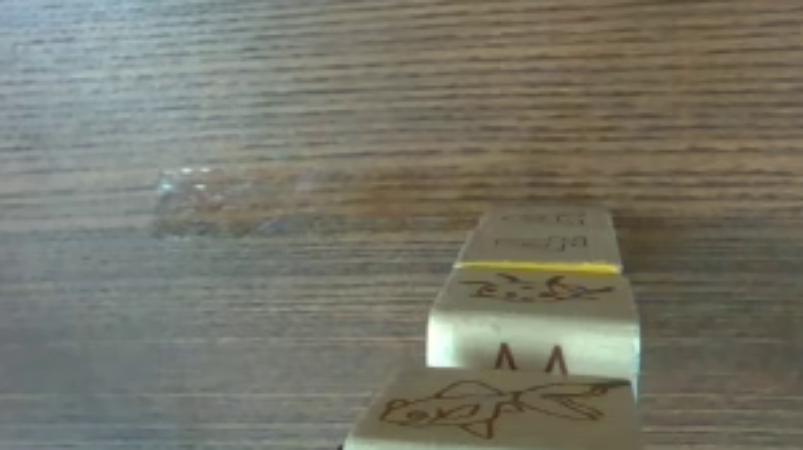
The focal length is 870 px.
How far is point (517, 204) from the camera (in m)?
0.213
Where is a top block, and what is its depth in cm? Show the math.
Pixel: (533, 237)
Edges: (469, 239), (616, 239)
Span in pixels = 616 − 469 = 147 px
Real span ≈ 2.9 cm
Distance = focal length × real span ÷ span in pixels = 870 × 2.9 ÷ 147 = 17.2 cm
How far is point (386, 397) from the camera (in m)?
0.098
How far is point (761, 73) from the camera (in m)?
0.202
